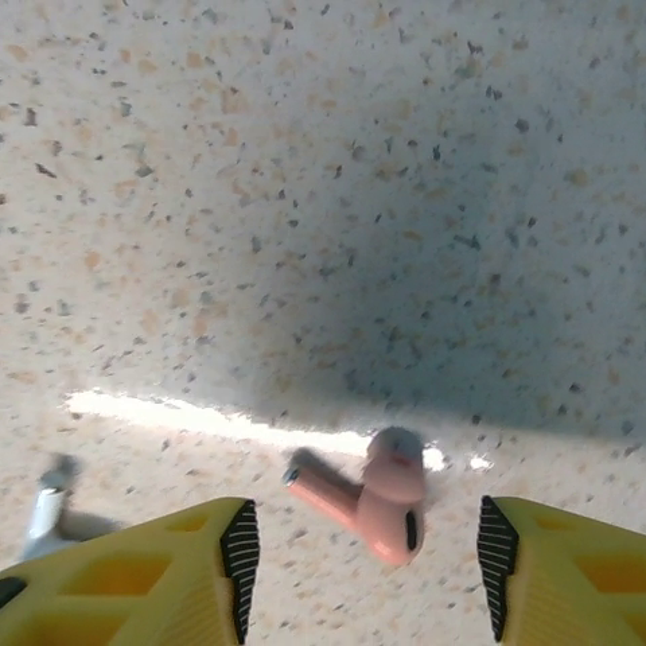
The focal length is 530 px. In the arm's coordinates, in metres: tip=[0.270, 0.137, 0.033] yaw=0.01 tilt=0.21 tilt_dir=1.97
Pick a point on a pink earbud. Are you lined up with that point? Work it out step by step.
Pink earbud: pixel (378, 502)
Spot straight below the gripper: (375, 459)
Error right in the image ≈ 0.001 m
Error up in the image ≈ -0.009 m
Image right, in the arm's axes = (cos(yaw), sin(yaw)) = (cos(0.01), sin(0.01)) = (1.000, 0.010)
Image up, in the arm's axes = (-sin(yaw), cos(yaw)) = (-0.010, 1.000)
Move = error right * image right + error up * image up = 0.001 * (1.000, 0.010) + (-0.009) * (-0.010, 1.000) = (0.001, -0.009) m
Goal = tip + move = (0.270, 0.137) + (0.001, -0.009) = (0.271, 0.128) m
Distance to move = sqrt(0.001^2 + (-0.009)^2) = 0.009 m
Lined up (within 0.02 m)? 0.009 < 0.02, so yes
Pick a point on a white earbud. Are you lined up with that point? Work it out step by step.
White earbud: pixel (46, 517)
Spot straight below the gripper: (375, 459)
Error right in the image ≈ -0.079 m
Error up in the image ≈ -0.017 m
Image right, in the arm's axes = (cos(yaw), sin(yaw)) = (cos(0.01), sin(0.01)) = (1.000, 0.010)
Image up, in the arm's axes = (-sin(yaw), cos(yaw)) = (-0.010, 1.000)
Move = error right * image right + error up * image up = -0.079 * (1.000, 0.010) + (-0.017) * (-0.010, 1.000) = (-0.079, -0.018) m
Goal = tip + move = (0.270, 0.137) + (-0.079, -0.018) = (0.191, 0.119) m
Distance to move = sqrt((-0.079)^2 + (-0.018)^2) = 0.081 m
Lined up (within 0.02 m)? 0.081 >= 0.02, so no
